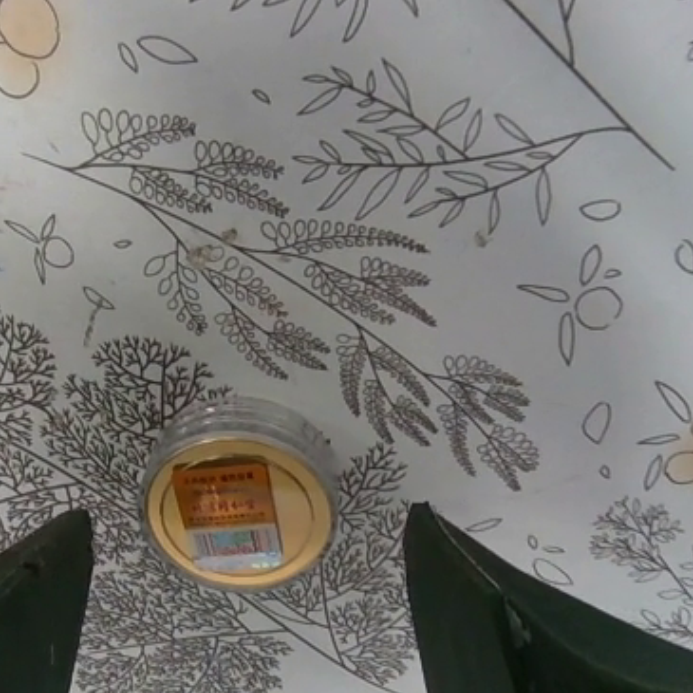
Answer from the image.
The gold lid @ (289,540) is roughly 4 cm across.
